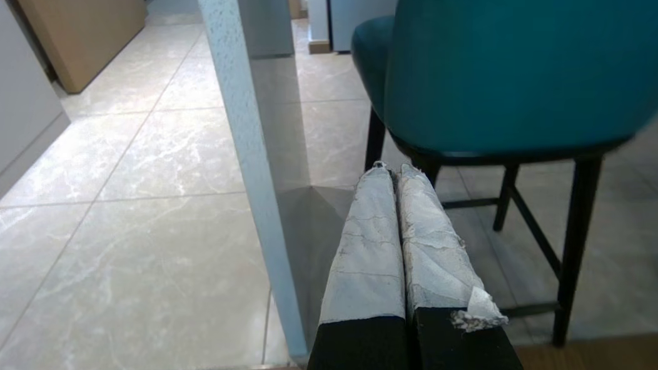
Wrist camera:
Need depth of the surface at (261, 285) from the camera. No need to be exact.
The camera sees the surface at (261, 285) at a depth of 107cm.
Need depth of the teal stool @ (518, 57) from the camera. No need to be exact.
The camera sees the teal stool @ (518, 57) at a depth of 41cm.
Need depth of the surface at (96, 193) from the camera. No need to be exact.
The camera sees the surface at (96, 193) at a depth of 143cm.
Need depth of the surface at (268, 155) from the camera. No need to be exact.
The camera sees the surface at (268, 155) at a depth of 57cm.
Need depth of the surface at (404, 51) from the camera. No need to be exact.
The camera sees the surface at (404, 51) at a depth of 46cm.
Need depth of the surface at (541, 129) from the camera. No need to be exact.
The camera sees the surface at (541, 129) at a depth of 48cm.
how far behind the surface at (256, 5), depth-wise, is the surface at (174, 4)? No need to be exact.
The extra depth of the surface at (174, 4) over the surface at (256, 5) is 262cm.
